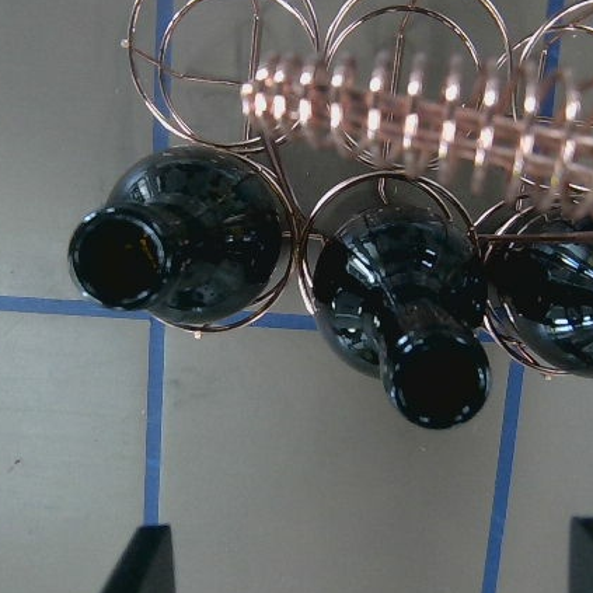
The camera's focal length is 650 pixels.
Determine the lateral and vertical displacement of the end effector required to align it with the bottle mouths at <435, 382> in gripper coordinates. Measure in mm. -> right 19 / up 34
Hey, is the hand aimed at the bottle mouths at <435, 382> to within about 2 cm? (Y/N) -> N
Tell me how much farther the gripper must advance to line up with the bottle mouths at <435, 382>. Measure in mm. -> 14
